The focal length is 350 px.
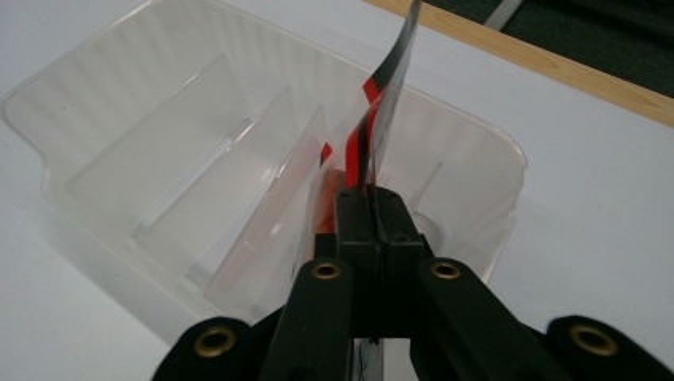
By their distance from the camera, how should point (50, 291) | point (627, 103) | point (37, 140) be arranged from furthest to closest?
point (627, 103) > point (50, 291) > point (37, 140)

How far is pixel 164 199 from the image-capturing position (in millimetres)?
245

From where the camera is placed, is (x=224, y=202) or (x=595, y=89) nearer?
(x=224, y=202)

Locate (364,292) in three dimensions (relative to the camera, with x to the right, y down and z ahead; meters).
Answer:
(0.007, 0.024, 0.080)

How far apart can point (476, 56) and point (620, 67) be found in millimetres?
1355

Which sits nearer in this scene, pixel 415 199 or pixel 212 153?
pixel 415 199

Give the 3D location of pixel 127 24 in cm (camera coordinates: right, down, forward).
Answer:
(-12.2, -9.8, 20.1)

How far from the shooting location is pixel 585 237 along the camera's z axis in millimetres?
237

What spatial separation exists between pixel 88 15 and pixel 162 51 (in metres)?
0.193

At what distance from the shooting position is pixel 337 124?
0.223 meters

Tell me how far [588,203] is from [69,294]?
35.7 centimetres

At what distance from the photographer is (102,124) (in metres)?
0.213

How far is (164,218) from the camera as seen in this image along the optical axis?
6.91 inches

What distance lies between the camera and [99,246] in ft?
0.749

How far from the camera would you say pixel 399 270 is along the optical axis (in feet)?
0.259

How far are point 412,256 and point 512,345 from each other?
0.098 feet

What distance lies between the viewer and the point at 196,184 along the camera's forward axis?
184 mm
